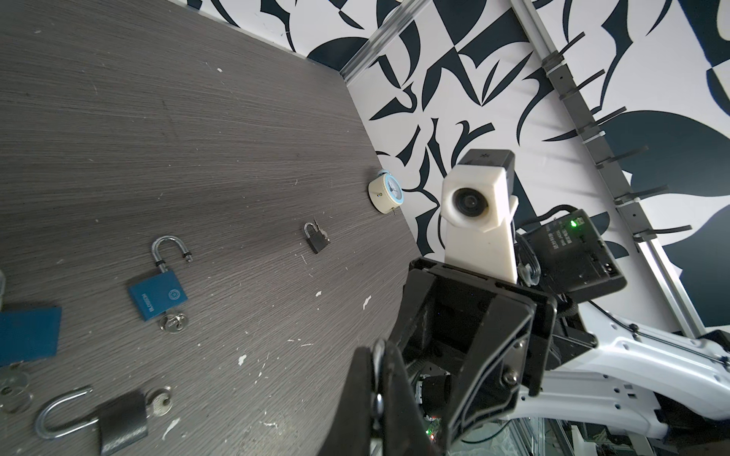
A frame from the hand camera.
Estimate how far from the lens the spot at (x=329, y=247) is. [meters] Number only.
0.470
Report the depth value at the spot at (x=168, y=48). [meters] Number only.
0.376
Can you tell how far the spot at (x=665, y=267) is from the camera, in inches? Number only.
19.6
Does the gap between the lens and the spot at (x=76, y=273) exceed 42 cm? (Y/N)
N
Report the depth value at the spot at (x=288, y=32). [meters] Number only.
0.602
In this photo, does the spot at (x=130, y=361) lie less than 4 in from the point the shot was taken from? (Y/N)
N
